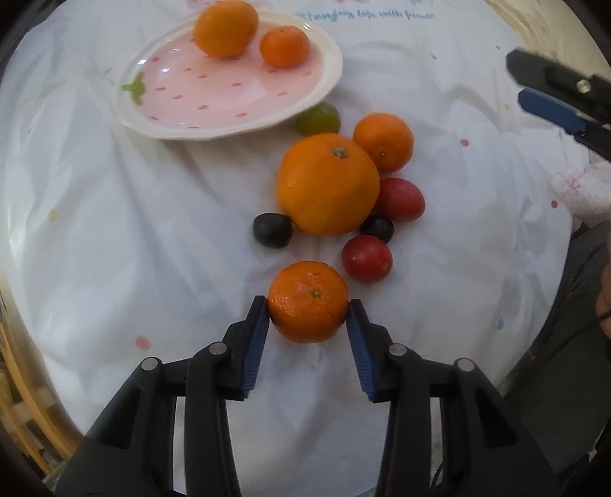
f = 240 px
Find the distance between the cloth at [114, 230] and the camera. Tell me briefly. In camera coordinates, the cloth at [114, 230] has a depth of 11.5 cm.
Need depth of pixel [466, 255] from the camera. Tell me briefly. The z-distance from the camera to pixel [466, 255] is 15.4 cm.
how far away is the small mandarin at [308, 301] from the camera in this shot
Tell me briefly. Seen from the camera, the small mandarin at [308, 301] lies at a depth of 10.4 cm.
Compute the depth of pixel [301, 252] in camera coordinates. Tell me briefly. From the viewpoint of this photo, pixel [301, 252] is 14.8 cm away.
